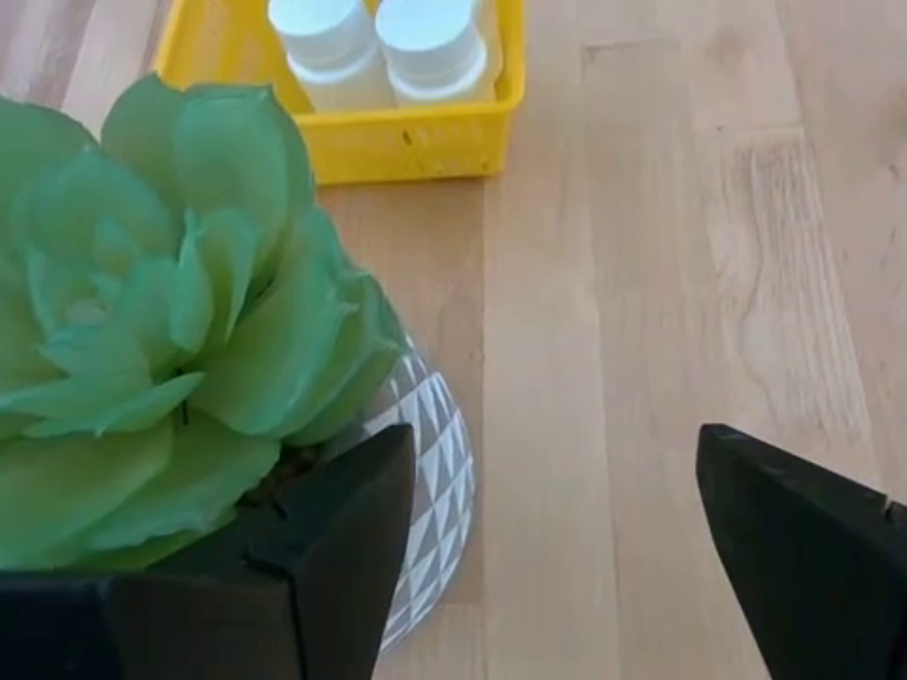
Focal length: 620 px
### What 3D move, in the hand's own frame, puts the fingertips on the bottle located at (435, 48)?
1: 3.2cm right; 7.8cm down; 14.2cm forward 2: 3.2cm left; 7.8cm down; 14.2cm forward 3: 3.2cm right; 7.8cm up; 14.2cm forward 4: 3.2cm left; 7.8cm up; 14.2cm forward
4

### Does the hand have to go higher or lower in its camera image to point at the bright yellow shallow plastic basket located at (435, 142)?
1: up 2: down
1

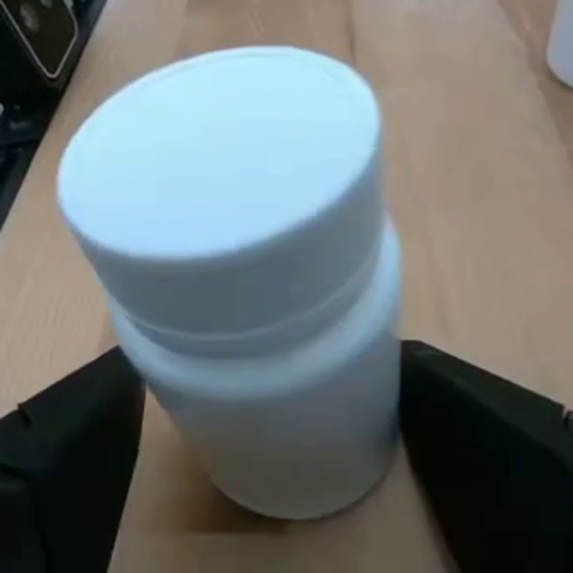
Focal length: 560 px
### What 3D move, in the hand's own frame, puts the fingertips on the bottle located at (223, 210)?
1: 0.9cm left; 4.2cm up; 4.4cm back 2: 0.9cm left; 4.2cm down; 4.4cm back
1

